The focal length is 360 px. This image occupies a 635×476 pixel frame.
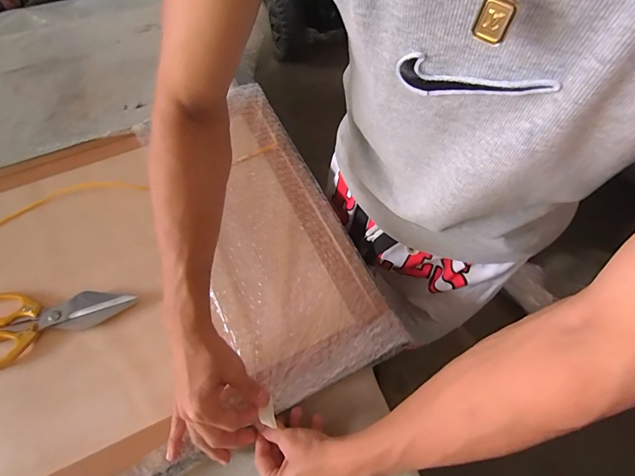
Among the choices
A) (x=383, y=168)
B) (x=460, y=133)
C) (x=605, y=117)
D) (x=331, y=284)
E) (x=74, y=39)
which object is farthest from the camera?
(x=74, y=39)

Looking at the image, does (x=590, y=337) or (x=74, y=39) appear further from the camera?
(x=74, y=39)

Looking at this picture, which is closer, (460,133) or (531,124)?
(531,124)

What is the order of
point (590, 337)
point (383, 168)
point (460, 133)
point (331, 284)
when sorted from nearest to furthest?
point (590, 337) → point (460, 133) → point (383, 168) → point (331, 284)

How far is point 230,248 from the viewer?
0.496m

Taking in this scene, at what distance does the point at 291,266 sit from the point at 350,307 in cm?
9.8

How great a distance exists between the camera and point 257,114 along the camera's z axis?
0.619 meters

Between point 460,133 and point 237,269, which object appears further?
point 237,269

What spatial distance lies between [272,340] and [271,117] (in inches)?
14.94

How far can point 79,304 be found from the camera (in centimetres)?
44.4

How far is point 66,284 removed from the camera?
462 millimetres

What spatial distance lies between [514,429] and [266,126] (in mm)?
534

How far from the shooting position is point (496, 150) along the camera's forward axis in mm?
223

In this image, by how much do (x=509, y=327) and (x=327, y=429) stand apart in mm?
240

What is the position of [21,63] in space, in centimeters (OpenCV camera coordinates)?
(-60.1, -35.5, 71.1)

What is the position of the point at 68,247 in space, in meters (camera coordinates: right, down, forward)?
(-0.352, 0.014, 0.495)

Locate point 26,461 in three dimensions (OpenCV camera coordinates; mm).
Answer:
(-312, 239, 374)

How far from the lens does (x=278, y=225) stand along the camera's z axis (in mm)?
518

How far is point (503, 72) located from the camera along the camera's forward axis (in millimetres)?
178

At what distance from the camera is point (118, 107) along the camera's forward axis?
658mm

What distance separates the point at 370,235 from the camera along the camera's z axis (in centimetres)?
51.0

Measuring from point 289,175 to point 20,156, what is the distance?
44.2cm

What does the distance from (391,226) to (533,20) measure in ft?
1.069
